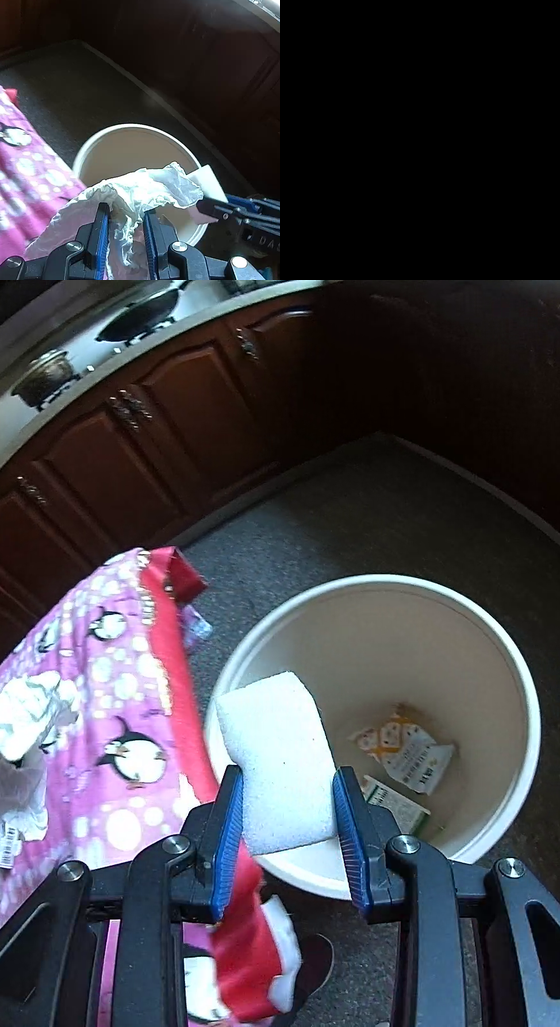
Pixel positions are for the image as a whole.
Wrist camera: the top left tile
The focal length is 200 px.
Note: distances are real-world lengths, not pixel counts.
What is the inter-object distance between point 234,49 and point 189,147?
0.572m

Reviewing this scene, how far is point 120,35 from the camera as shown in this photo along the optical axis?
111.6 cm

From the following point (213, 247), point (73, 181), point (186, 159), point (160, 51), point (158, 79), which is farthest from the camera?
point (158, 79)

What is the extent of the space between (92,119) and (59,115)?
0.553 feet

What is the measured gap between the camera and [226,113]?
932mm

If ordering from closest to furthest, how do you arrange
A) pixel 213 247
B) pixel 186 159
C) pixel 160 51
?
pixel 186 159 → pixel 213 247 → pixel 160 51

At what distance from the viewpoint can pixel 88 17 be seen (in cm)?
117.1

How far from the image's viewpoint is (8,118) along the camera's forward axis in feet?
0.749

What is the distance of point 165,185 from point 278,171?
40.00 inches

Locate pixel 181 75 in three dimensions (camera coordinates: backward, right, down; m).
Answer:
(-1.005, 0.221, -0.343)

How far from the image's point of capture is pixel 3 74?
98.7 centimetres

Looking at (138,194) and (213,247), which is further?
(213,247)

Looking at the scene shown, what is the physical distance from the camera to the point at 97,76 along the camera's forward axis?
1202 millimetres

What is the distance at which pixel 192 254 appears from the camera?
2.69 inches

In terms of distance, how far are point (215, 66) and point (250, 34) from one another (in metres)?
0.249

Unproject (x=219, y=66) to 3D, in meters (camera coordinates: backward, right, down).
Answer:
(-0.839, 0.373, -0.351)

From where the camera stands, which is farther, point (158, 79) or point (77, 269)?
point (158, 79)

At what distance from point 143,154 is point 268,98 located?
0.673 m

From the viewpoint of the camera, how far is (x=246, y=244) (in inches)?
4.65

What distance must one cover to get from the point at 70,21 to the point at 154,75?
2.379 feet

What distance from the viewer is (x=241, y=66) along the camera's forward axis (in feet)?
2.513

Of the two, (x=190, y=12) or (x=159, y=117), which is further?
(x=159, y=117)

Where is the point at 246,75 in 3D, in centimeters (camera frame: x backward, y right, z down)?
(-76.9, 48.0, -29.8)
